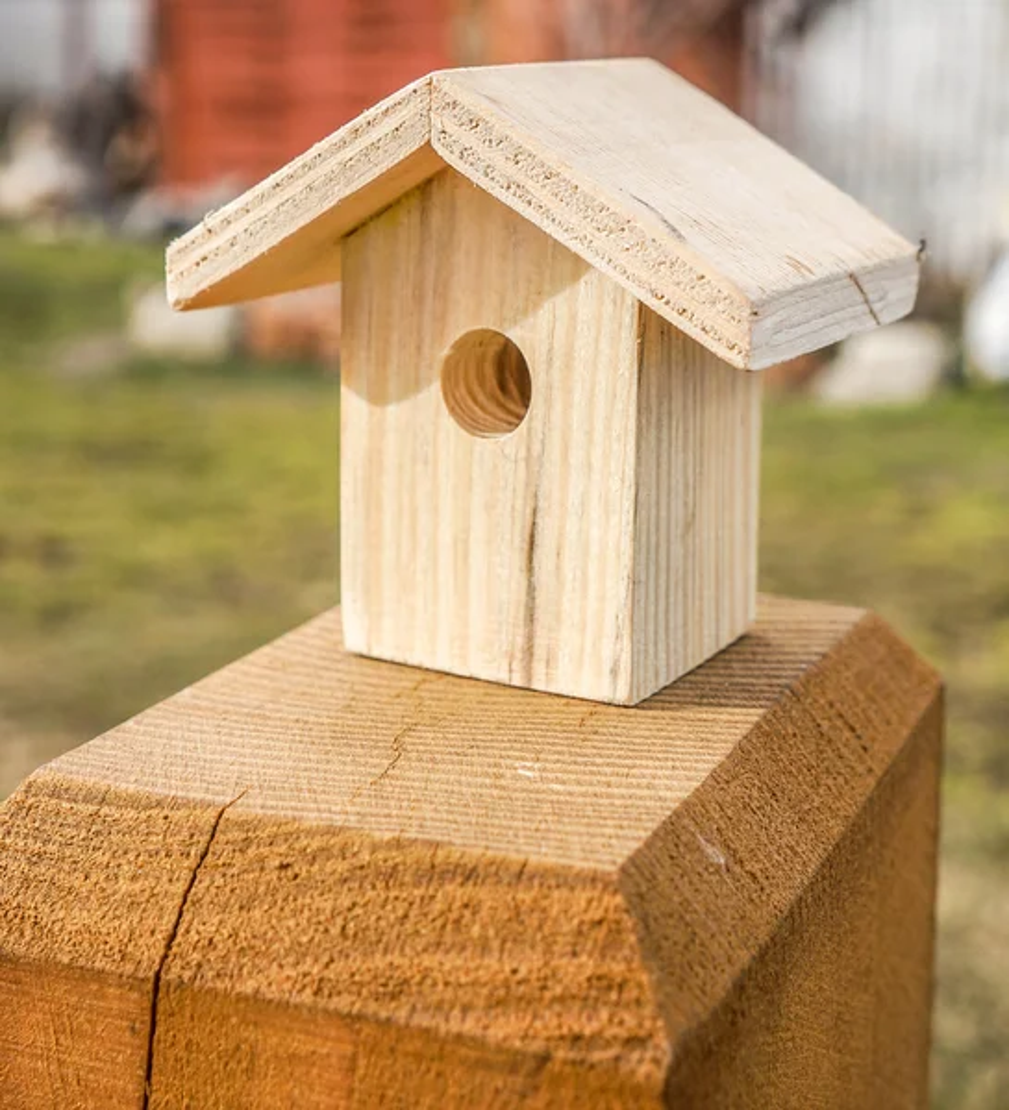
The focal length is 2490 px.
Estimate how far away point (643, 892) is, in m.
0.332
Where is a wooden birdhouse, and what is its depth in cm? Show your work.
Location: (552, 356)
Endpoints: (547, 67), (558, 689)
Size in pixels = sqrt((558 - 547)^2 + (689 - 67)^2) = 622 px
Actual size: about 9.8 cm
Distance = focal length * actual size / size in pixels = 2490 * 9.8 / 622 = 39.2 cm
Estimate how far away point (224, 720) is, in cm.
38.6
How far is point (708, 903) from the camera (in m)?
0.343
